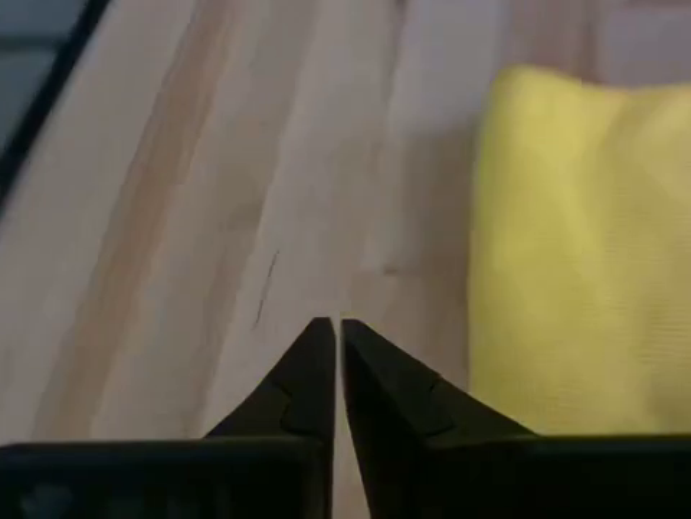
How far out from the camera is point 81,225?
8.39 inches

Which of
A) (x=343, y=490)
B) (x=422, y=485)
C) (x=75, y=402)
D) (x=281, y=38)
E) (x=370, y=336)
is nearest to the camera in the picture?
(x=422, y=485)

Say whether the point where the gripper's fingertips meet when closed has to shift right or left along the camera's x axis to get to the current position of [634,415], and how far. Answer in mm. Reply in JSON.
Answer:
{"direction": "right", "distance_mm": 80}

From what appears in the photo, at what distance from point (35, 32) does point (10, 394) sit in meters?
0.23

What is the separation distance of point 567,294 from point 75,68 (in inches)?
11.07

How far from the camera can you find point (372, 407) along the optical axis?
83mm

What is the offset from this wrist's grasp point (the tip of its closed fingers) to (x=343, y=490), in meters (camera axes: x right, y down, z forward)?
(-0.001, 0.057, 0.045)

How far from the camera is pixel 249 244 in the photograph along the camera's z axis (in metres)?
0.20

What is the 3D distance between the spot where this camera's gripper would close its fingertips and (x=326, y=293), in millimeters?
74

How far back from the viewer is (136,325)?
18.8cm

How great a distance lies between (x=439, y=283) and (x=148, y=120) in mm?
169

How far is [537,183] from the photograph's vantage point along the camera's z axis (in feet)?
0.54

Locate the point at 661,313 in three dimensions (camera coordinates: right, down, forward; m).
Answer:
(0.094, 0.016, 0.147)

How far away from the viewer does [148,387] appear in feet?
0.58

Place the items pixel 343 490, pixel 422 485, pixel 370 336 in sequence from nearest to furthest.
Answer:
pixel 422 485, pixel 370 336, pixel 343 490

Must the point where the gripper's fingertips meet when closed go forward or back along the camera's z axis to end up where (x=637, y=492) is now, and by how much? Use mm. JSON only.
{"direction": "back", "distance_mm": 72}

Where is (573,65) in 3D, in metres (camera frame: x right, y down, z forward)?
(0.099, -0.085, 0.213)

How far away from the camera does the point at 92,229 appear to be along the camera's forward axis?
211mm

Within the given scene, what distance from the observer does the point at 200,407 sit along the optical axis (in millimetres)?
171

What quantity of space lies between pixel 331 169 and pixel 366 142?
2.0 cm

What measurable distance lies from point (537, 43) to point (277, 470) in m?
0.24

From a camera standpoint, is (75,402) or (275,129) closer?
(75,402)

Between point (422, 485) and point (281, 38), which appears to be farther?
point (281, 38)

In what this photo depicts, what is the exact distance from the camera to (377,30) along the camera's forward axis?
0.784ft

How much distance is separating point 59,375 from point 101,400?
2.4cm

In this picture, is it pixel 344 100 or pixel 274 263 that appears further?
pixel 344 100

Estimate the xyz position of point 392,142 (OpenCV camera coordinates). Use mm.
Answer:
(20, -52, 209)
